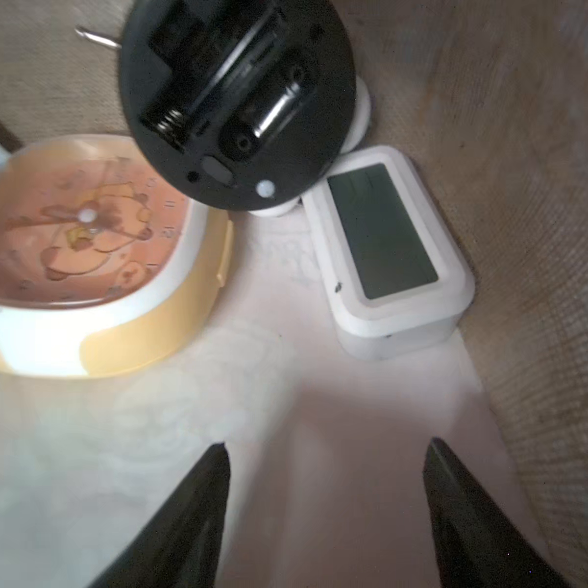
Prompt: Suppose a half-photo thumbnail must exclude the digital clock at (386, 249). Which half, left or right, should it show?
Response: left

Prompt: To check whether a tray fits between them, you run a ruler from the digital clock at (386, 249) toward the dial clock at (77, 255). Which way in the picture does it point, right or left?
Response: left

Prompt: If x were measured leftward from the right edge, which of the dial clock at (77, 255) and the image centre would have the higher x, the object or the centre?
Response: the object

